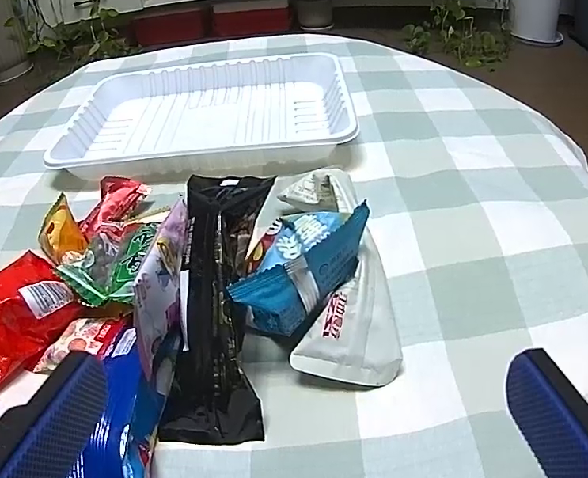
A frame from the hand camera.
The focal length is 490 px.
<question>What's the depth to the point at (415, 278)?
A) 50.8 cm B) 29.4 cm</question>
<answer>B</answer>
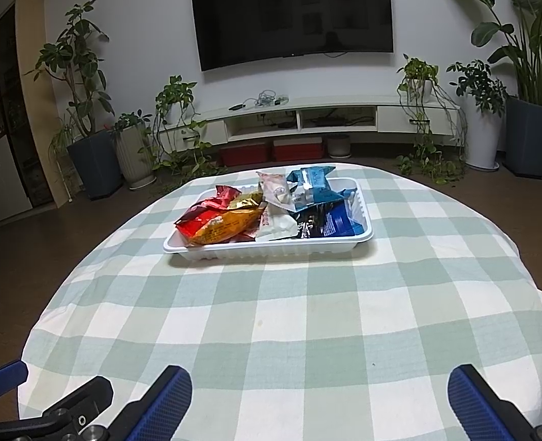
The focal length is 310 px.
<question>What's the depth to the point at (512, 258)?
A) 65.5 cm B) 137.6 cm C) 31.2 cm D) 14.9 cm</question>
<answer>C</answer>
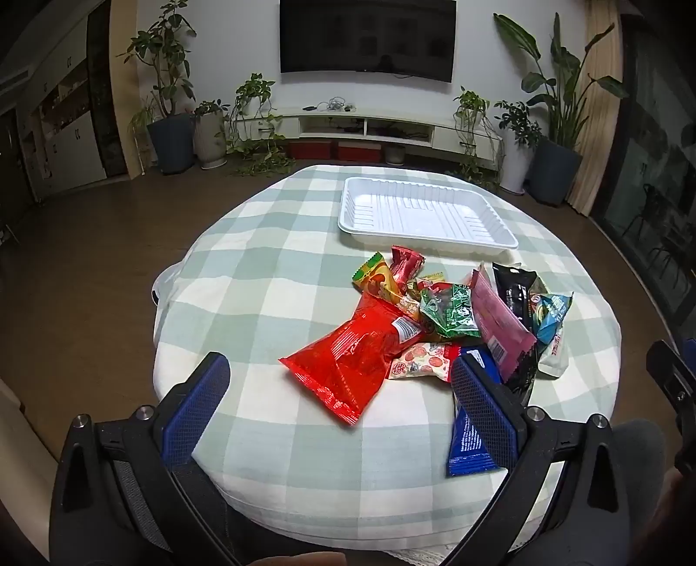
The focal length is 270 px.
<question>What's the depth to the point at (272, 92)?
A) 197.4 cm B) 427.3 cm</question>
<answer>A</answer>
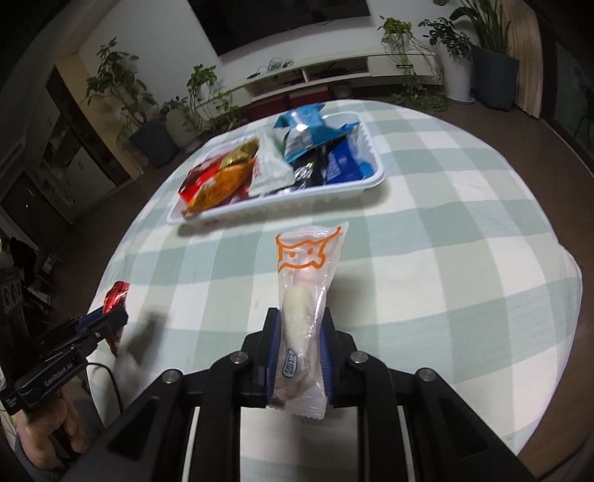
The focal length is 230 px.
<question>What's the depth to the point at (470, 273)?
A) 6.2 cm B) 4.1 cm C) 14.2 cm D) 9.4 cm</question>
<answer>C</answer>
